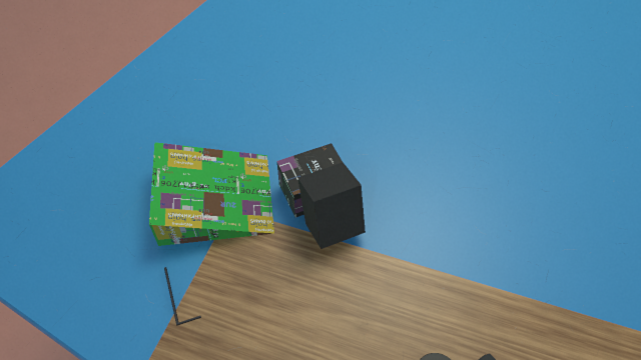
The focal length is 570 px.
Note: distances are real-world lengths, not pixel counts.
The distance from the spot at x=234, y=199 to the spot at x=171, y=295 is 14 cm.
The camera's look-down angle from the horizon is 53°.
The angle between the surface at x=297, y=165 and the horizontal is 0°.
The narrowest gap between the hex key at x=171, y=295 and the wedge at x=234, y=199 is 3 cm.
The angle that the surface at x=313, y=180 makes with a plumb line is 74°.
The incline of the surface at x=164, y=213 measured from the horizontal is 19°.
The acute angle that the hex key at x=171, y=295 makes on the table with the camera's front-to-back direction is 20°.
